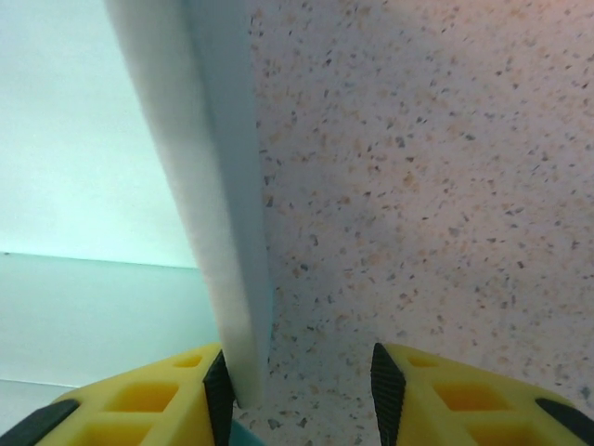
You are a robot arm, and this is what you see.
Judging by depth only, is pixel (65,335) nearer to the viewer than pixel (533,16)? yes
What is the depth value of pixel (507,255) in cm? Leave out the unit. 13.6
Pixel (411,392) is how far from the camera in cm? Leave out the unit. 6.6
